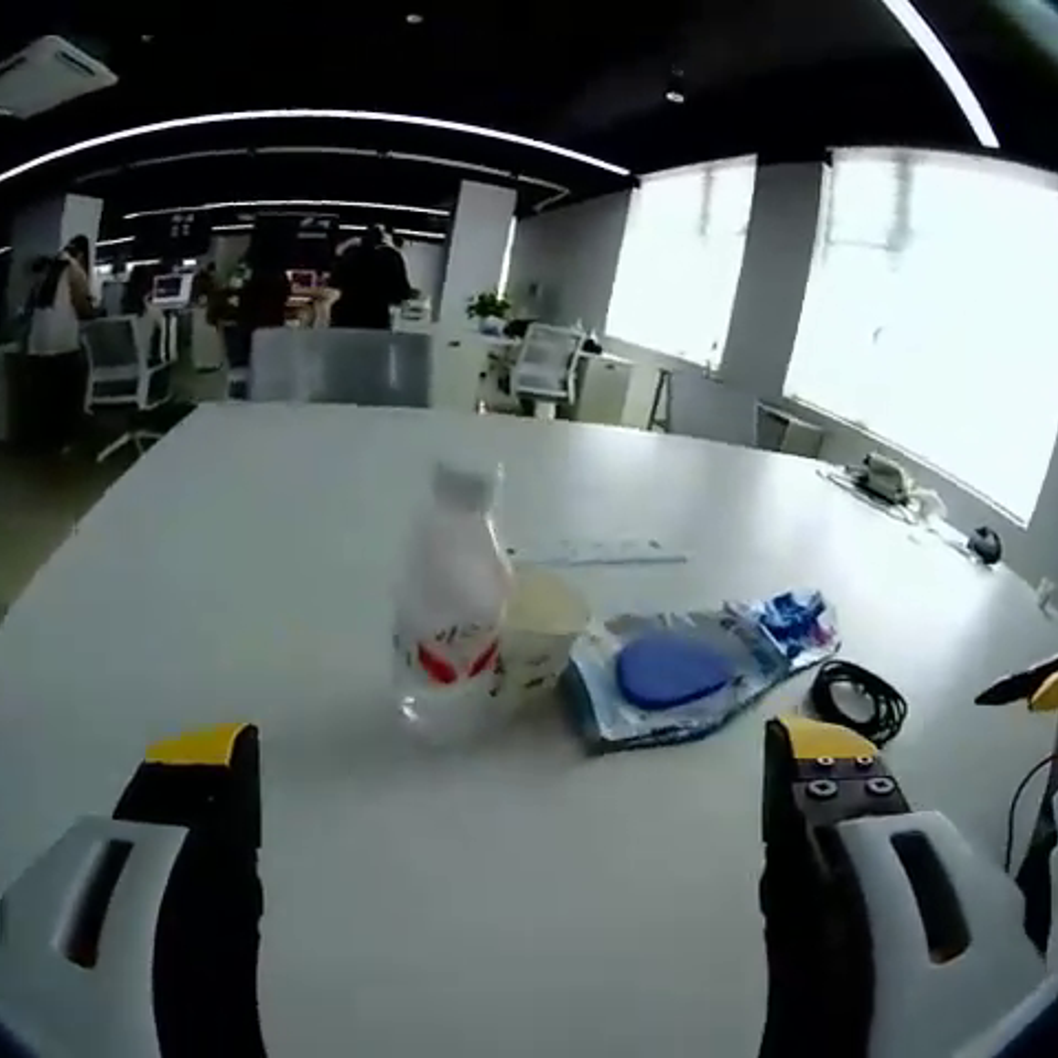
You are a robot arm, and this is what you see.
Prompt: Can you tell whether the bottle at <457, 578> is broader than 10 cm? (Y/N)
Response: N

Prompt: What is the depth value of the paper cup at <545, 618>?
Response: around 28.0 cm

Prompt: Judging from the image, how far is the paper cup at <545, 618> from the bottle at <457, 578>?
Response: around 7.6 cm

